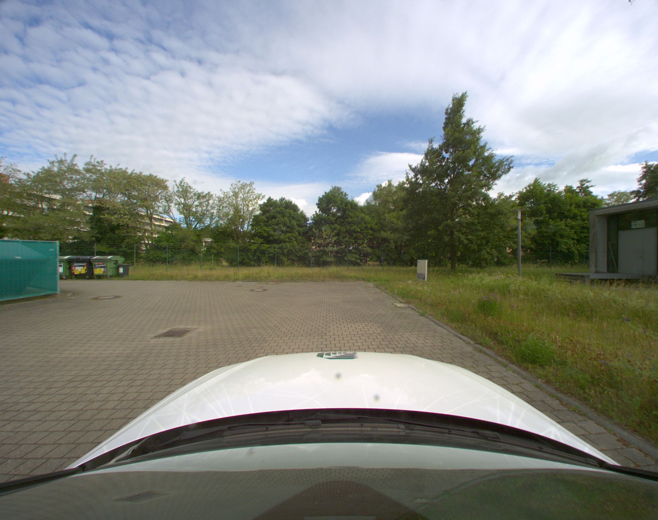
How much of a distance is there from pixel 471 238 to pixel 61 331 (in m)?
18.2

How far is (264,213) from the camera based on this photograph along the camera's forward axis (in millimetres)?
33839

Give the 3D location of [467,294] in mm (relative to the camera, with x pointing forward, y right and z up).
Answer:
(7605, 4142, -1111)

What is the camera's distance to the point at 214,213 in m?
33.9

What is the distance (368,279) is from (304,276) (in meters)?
4.01

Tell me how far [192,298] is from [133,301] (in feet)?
6.06

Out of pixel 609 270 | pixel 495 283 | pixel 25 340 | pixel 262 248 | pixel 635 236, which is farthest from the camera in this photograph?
pixel 262 248

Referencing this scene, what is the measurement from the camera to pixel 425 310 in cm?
646

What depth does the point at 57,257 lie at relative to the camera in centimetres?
881

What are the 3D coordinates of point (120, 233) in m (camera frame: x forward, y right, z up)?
(29.60, -25.55, 3.02)

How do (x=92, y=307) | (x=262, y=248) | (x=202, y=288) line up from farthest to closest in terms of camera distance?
(x=262, y=248) → (x=202, y=288) → (x=92, y=307)

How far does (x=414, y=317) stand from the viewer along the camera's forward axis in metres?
6.09

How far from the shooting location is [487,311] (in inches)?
203

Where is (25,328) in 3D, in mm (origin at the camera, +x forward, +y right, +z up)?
(5509, -6892, -1544)

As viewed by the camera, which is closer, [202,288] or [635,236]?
[202,288]

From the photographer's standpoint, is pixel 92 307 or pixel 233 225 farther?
pixel 233 225

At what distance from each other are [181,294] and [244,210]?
2416 cm

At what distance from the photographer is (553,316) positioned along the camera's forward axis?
569 cm

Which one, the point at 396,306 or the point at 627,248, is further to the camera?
the point at 627,248

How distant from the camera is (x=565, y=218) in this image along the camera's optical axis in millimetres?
33338

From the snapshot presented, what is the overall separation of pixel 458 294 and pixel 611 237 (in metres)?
17.3

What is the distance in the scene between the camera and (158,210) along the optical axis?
31.4 metres

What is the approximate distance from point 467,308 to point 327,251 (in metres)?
26.8
